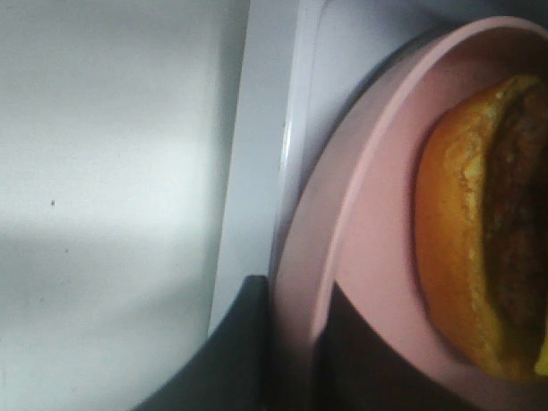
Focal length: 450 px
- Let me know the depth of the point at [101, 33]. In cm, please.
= 13.7
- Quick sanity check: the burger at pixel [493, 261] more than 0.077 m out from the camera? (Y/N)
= Y
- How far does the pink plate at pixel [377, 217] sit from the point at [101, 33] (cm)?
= 10.3
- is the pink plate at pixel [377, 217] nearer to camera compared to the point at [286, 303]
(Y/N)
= N
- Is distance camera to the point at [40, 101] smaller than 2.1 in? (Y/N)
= N
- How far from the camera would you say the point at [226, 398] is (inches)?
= 2.5
